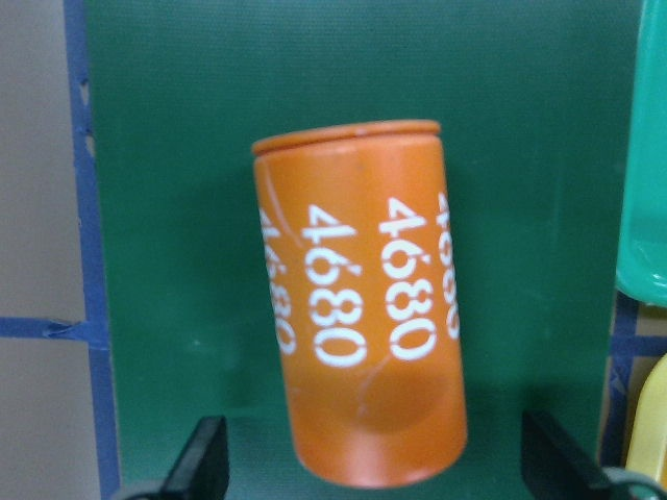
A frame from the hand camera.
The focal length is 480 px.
what's the side-to-side gap from the fingers to the orange cylinder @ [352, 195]
In cm, please.
Left by 0.8 cm
In the gripper's camera frame: up or down to point at the orange cylinder?
(1) down
(2) up
2
